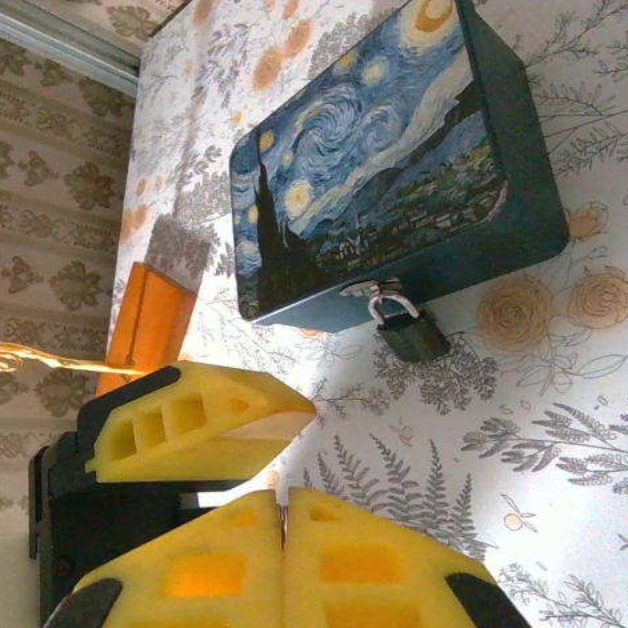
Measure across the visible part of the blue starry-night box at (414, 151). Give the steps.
True size ≈ 18.1 cm
Opposite edges: (234, 213), (534, 111)
Size in the image = √((534 − 234)² + (213 − 111)²) = 317 px
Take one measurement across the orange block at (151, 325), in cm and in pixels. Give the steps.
True size ≈ 10.1 cm
Opposite edges: (139, 370), (165, 277)
Size in the image = √((165 − 139)² + (370 − 277)²) = 97 px
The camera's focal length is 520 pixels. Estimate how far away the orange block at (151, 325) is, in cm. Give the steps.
Depth = focal length × true size ÷ size in the image = 520 × 10.1 ÷ 97 = 54.1 cm
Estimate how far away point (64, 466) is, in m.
0.154
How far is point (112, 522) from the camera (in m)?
0.156
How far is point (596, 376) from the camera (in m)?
0.238
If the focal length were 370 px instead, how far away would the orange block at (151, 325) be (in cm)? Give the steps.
Depth = focal length × true size ÷ size in the image = 370 × 10.1 ÷ 97 = 38.5 cm
